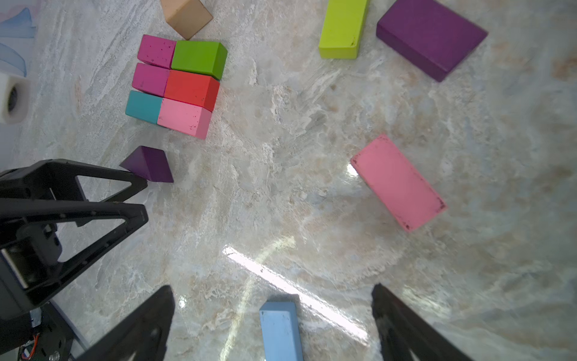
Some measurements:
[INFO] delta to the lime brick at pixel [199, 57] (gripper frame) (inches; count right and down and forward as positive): [-3.2, -4.0, 7.0]
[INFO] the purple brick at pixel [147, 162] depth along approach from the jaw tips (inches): 5.5
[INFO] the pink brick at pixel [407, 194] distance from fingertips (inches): 4.2
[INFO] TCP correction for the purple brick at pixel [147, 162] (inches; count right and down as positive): [-5.5, -0.3]
